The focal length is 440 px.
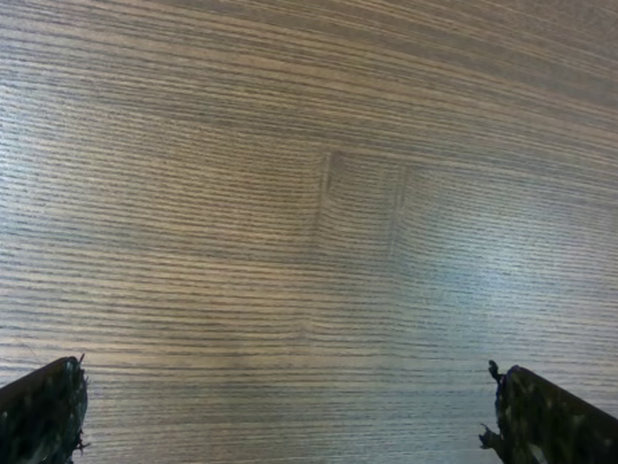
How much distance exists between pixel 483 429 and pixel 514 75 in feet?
0.57

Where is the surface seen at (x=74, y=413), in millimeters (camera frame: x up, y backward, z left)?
(-39, -91, 50)

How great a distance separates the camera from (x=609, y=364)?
243 millimetres

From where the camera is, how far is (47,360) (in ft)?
0.51

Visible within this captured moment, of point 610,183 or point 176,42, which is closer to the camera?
point 176,42

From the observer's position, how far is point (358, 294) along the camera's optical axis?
7.57 inches

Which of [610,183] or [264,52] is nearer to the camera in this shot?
[264,52]

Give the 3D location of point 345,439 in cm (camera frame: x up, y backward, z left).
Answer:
(-9.3, -19.5, -1.6)

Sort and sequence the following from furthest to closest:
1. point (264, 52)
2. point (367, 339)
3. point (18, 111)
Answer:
point (367, 339) > point (264, 52) > point (18, 111)

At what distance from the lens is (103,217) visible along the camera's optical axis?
158 mm

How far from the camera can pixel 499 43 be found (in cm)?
20.7

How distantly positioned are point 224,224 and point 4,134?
0.08 metres

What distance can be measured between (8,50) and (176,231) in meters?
0.08

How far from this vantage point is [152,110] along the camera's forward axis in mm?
161

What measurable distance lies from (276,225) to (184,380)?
72 millimetres

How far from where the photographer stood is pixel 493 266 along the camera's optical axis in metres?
0.21

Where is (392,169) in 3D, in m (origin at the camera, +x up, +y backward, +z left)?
(0.028, -0.193, -0.037)

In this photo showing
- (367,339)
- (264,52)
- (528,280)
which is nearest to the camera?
(264,52)

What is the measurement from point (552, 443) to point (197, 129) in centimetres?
14.6

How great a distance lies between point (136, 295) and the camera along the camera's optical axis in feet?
0.54

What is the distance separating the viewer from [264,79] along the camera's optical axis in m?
0.17

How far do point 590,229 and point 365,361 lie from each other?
0.14 meters

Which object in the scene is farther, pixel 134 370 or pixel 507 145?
pixel 507 145
